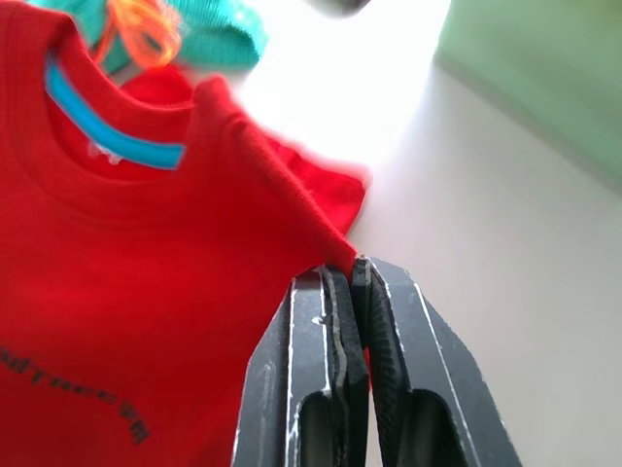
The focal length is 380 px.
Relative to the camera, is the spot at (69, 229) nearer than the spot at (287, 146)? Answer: yes
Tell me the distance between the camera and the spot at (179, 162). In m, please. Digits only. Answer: 0.150
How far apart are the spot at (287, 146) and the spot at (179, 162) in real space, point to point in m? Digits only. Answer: 0.094
